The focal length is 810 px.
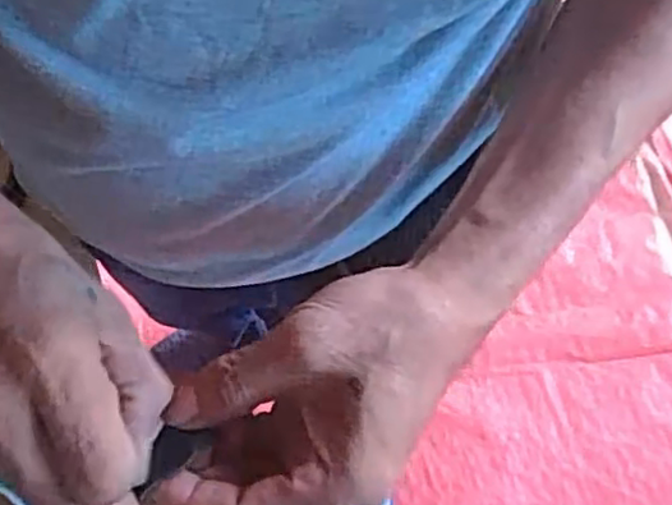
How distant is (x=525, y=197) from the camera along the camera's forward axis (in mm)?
348

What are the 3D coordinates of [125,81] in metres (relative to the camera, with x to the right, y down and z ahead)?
(-0.085, -0.069, 0.315)

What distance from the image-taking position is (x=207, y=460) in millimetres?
337

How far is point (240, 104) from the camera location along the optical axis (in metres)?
0.318

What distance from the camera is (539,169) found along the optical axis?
0.352m

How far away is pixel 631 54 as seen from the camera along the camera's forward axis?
0.371m

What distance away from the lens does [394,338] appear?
1.028 ft

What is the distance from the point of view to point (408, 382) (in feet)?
1.023

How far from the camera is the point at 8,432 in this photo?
0.262 m

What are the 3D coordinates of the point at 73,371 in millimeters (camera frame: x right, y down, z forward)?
(-89, 40, 263)

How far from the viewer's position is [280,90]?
1.038ft

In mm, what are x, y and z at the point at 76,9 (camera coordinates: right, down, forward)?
(-102, -95, 304)

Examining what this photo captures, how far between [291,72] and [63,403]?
0.151m
